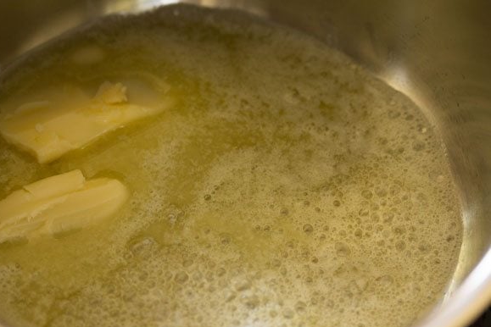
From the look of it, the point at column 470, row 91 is 440 millimetres from the camera.
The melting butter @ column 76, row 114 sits 416 millimetres from the camera.
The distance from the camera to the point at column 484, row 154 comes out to 430 millimetres.
